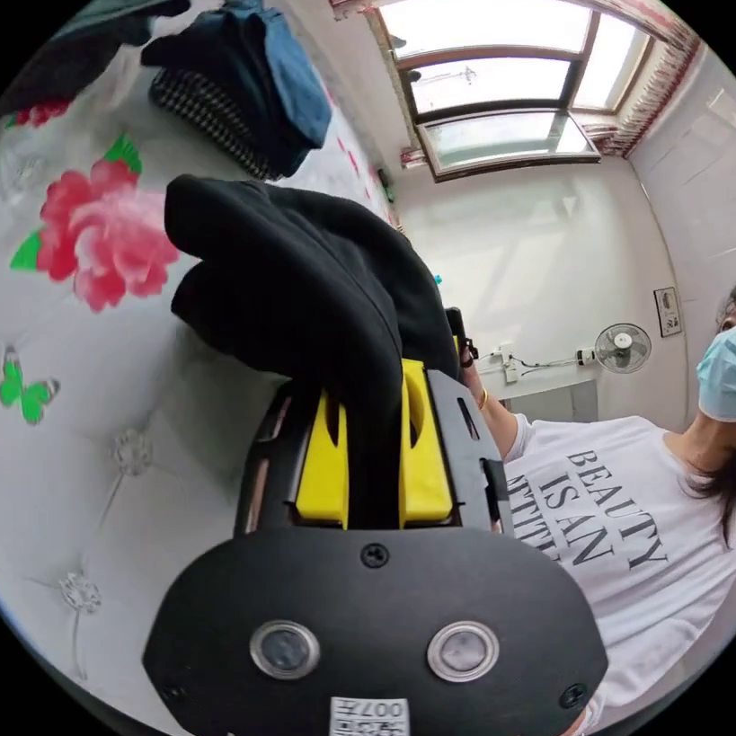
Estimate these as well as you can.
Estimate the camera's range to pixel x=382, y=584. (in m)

0.043 m

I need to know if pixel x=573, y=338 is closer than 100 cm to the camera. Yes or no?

no

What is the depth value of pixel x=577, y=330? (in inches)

83.3 in

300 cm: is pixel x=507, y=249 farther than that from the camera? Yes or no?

no

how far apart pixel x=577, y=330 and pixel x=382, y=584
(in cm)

308.2 cm

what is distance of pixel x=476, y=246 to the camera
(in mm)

2364 mm

